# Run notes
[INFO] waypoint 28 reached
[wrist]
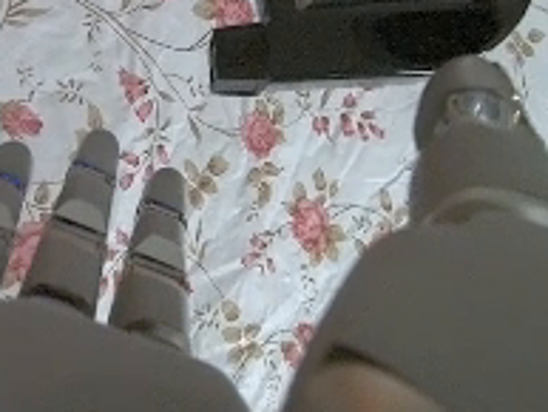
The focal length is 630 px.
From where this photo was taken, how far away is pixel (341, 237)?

The estimated depth of pixel (341, 237) from the camera is 772 mm.

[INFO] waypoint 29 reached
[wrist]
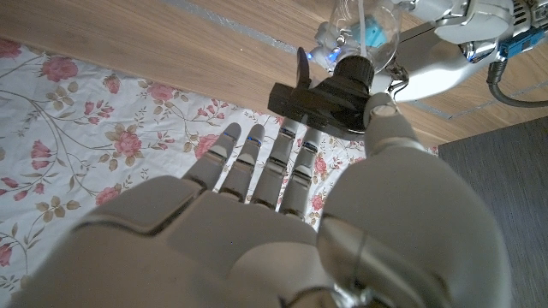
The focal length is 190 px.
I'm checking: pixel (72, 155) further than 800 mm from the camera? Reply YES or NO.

NO.

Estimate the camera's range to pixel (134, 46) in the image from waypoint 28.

Along the camera's viewing axis, pixel (134, 46) in the image from waypoint 28 is 629 mm out.

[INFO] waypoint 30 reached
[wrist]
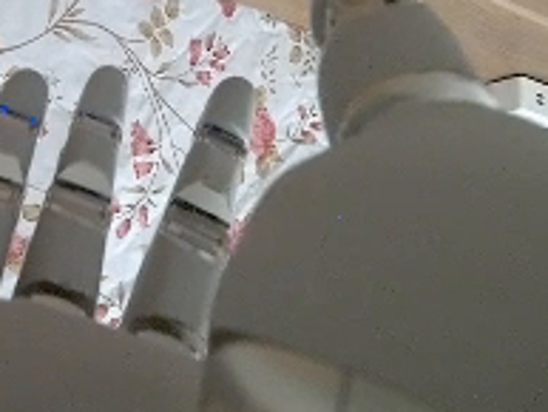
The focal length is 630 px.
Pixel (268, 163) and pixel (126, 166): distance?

The distance from pixel (268, 163) to pixel (126, 166) is 183 mm.

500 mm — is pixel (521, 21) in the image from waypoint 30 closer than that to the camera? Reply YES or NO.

NO.

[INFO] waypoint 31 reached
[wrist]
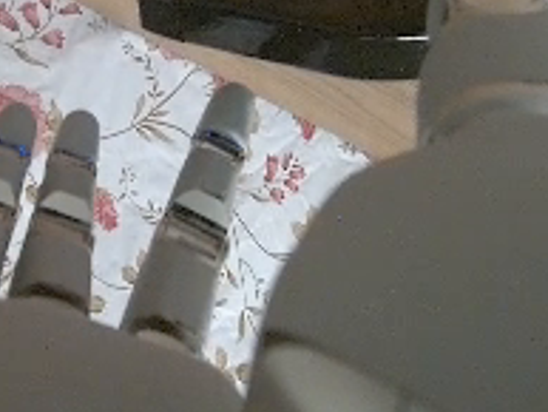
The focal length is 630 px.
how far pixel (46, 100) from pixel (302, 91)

The vector from pixel (46, 100) to pixel (302, 91) has a length of 275 mm.

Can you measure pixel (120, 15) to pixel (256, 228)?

The direct distance between pixel (120, 15) and pixel (256, 228) works out to 259 mm.

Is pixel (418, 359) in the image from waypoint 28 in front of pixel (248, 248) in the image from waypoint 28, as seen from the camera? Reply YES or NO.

YES.

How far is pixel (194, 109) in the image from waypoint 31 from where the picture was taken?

The depth of pixel (194, 109) in the image from waypoint 31 is 680 mm.

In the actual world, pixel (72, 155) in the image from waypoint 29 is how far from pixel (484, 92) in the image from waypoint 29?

Going straight from pixel (72, 155) in the image from waypoint 29 to pixel (484, 92) in the image from waypoint 29 covers 986 mm.

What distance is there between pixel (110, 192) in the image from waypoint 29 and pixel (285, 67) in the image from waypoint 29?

Taking depth into account, pixel (110, 192) in the image from waypoint 29 and pixel (285, 67) in the image from waypoint 29 are 484 mm apart.

